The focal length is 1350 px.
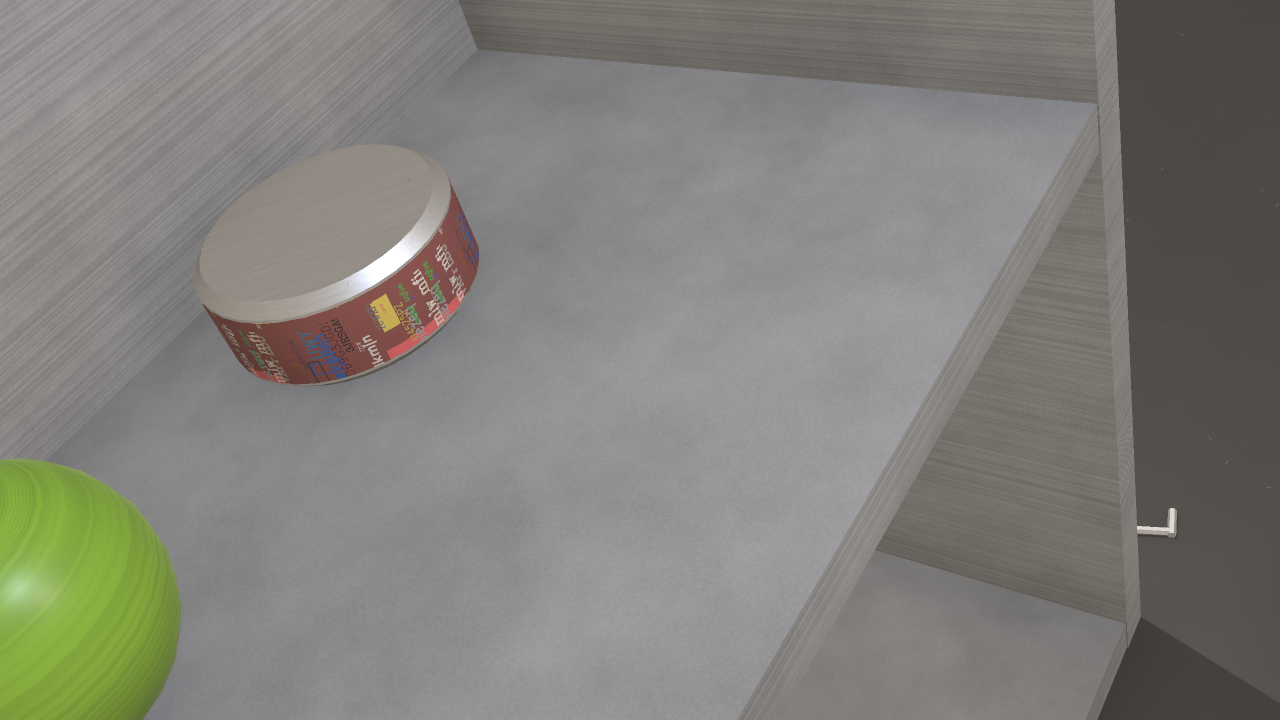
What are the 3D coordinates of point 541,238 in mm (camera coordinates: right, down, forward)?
(-32, -40, 441)

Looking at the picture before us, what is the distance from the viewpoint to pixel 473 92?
525 millimetres

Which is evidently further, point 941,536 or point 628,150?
point 941,536

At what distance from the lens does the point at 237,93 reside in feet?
1.504

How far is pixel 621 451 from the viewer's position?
359mm

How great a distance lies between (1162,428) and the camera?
2.238 feet

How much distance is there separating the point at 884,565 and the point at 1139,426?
0.515 ft

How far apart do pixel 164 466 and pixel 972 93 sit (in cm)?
27.7

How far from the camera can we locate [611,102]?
492 mm

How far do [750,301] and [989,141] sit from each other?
94mm

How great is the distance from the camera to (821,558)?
12.42 inches

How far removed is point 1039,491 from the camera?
556 millimetres

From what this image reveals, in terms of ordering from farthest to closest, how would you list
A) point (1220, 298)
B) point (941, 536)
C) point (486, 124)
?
point (1220, 298) > point (941, 536) > point (486, 124)

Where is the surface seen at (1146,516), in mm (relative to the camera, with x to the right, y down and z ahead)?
(242, 75, 646)

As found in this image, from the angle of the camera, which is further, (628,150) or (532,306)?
(628,150)

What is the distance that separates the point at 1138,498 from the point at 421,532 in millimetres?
422

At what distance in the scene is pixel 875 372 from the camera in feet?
1.165
